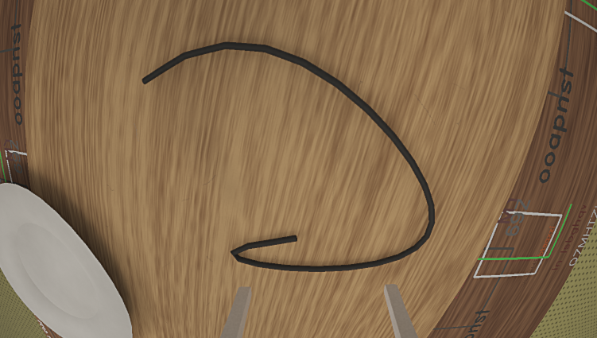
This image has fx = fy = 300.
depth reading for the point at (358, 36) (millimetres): 133
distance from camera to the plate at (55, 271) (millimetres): 198
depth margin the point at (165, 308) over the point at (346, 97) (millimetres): 58
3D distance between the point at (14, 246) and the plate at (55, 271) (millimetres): 60
